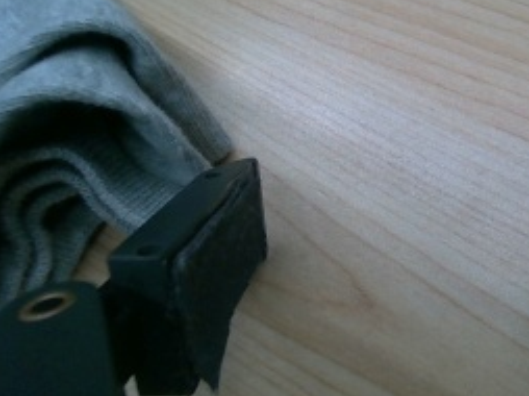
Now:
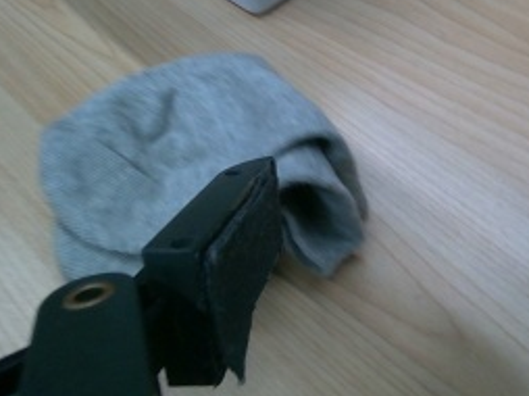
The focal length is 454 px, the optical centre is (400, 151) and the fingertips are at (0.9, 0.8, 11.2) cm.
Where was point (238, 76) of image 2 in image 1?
out of view
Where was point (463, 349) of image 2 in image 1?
[372, 318]
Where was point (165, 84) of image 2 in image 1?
out of view
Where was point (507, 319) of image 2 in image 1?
[431, 269]
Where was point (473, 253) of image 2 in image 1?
[380, 186]
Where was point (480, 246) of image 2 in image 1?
[389, 177]
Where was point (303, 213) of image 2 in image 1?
[122, 156]
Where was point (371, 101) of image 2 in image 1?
[241, 13]
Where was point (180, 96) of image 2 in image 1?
out of view
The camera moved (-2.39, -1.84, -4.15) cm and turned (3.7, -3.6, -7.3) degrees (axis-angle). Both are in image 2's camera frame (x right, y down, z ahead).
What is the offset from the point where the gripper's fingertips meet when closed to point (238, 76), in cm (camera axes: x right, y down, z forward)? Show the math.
Same point in image 1: out of view, so can't triangulate
Depth ~ 16.2 cm
Right of the camera = (x - centre x) * depth / focal length = (238 - 400) * 16.2 / 454 = -5.8 cm
Down from the camera = (y - centre y) * depth / focal length = (76 - 151) * 16.2 / 454 = -2.7 cm
From the fingertips = (right, down, depth) - fingertips = (-5.8, -2.7, 16.2) - (0.9, 0.8, 11.2) = (-6.7, -3.5, 5.0) cm
Would the fingertips close on that exact spot? no
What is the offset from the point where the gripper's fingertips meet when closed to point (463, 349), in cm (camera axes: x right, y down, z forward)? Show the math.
Same point in image 1: (372, 318)
Lens distortion: small
Without the rotation = (372, 318) rotated by (-3.7, 3.6, 7.3) degrees = (377, 348)
Disparity in x = 377 - 463 = -86 px
Pixels from centre = 377 - 400 = -23 px
Depth = (focal length * move right - pixels from centre * move ahead) / disparity = (454 * (-2.39) - (-23) * (-4.15)) / (-86) = (-1085.06 - 95.45) / (-86) = -1180.51 / (-86) = 13.7 cm
Right of the camera = (x - centre x) * depth / focal length = (463 - 400) * 13.7 / 454 = 1.9 cm
Down from the camera = (y - centre y) * depth / focal length = (349 - 151) * 13.7 / 454 = 6.0 cm
From the fingertips = (right, down, depth) - fingertips = (1.9, 6.0, 13.7) - (0.9, 0.8, 11.2) = (1.0, 5.2, 2.5) cm
Would the fingertips close on that exact spot? no
